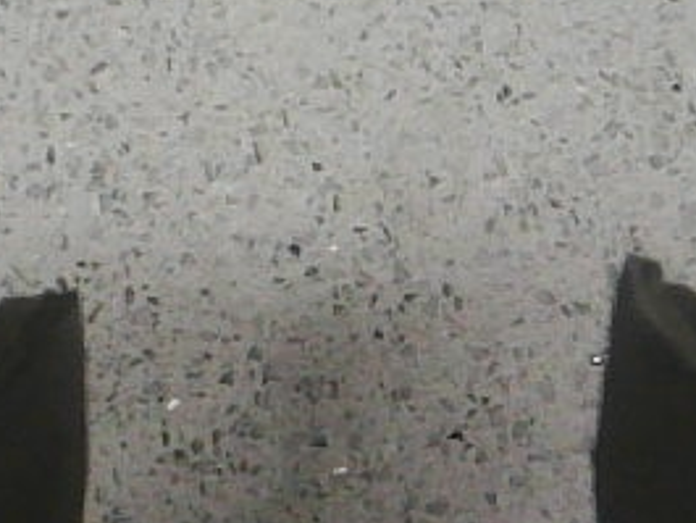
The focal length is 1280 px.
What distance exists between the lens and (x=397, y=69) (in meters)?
0.244

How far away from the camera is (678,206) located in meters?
0.241

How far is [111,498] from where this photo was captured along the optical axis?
222mm

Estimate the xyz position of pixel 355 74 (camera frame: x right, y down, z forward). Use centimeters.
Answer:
(0.2, -3.5, 24.3)

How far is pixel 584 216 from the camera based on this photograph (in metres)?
0.239

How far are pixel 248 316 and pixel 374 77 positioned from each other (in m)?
0.051

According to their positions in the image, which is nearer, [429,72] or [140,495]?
[140,495]

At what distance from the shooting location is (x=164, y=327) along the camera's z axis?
0.229 meters

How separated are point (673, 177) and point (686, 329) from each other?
0.467 feet

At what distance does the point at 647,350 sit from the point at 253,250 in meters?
0.132

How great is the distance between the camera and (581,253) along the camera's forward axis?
0.237 meters

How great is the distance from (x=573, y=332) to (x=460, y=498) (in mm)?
35

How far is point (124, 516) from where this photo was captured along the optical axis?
221 mm

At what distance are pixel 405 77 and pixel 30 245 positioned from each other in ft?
0.248

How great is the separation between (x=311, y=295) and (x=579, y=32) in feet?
0.243

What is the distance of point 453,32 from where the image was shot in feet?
0.809

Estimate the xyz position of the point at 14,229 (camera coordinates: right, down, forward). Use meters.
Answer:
(-0.059, -0.006, 0.231)

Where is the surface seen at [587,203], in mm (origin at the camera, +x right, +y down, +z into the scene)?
(44, -11, 240)

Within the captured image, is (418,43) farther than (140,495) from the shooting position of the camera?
Yes

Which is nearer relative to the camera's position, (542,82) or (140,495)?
(140,495)

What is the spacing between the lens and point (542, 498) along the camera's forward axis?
0.742ft
